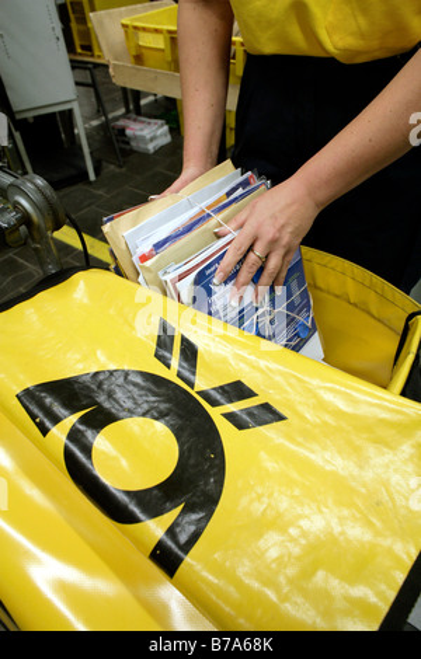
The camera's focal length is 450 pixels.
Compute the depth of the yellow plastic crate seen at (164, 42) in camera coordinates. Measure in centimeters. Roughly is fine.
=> Looks like 144 centimeters.
